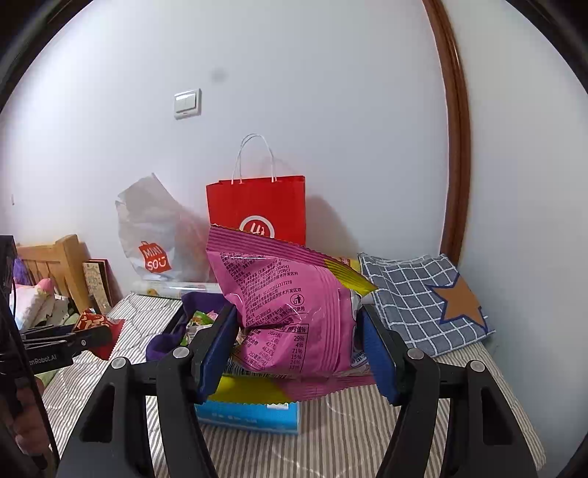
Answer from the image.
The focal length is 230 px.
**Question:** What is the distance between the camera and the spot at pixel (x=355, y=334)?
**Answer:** around 10.7cm

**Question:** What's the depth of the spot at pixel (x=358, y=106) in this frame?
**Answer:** around 50.7cm

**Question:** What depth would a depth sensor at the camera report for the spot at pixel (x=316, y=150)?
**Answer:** around 55.6cm

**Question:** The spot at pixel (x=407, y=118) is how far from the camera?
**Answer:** around 51.0cm

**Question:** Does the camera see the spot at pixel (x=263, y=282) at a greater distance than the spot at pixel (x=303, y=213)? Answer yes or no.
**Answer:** no

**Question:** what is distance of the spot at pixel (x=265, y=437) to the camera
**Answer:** around 22.0cm

